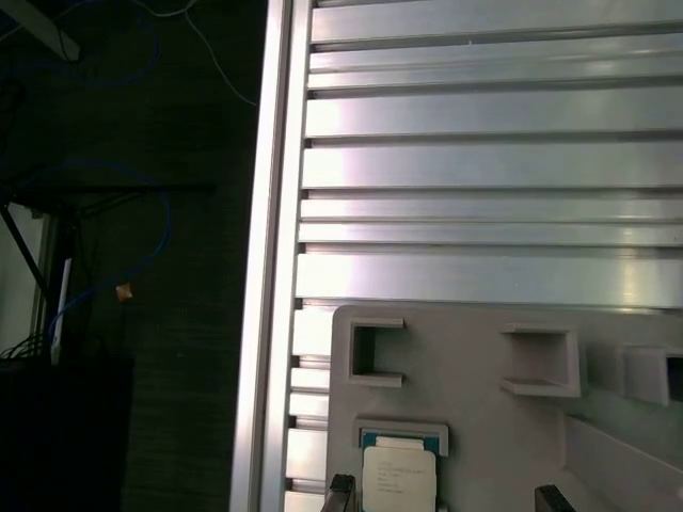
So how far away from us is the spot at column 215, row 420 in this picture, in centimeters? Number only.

104.7

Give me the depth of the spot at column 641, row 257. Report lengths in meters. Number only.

0.276

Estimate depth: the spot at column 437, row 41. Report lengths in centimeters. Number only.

30.1

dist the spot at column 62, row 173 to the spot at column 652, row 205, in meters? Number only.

1.340

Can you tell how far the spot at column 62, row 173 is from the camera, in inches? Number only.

45.8

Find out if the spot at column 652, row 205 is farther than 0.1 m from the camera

yes

